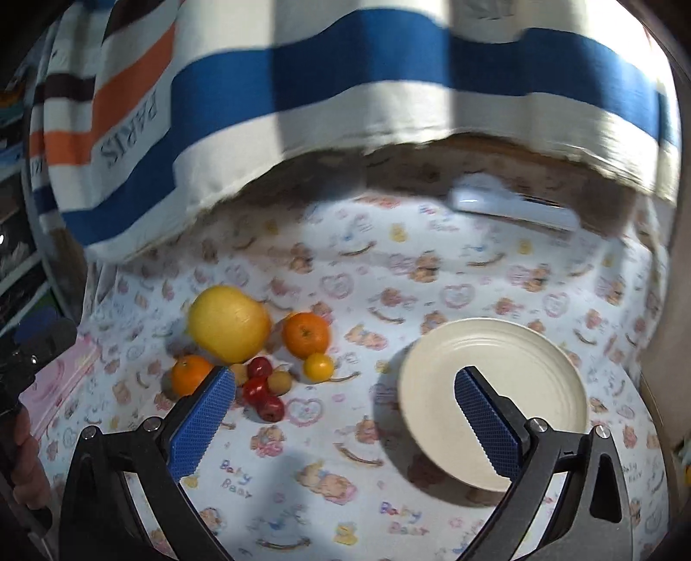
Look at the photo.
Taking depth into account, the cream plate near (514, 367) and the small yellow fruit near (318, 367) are 204 mm apart.
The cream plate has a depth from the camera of 231 mm.
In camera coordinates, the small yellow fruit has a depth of 239 mm.
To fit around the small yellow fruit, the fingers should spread 30 mm.
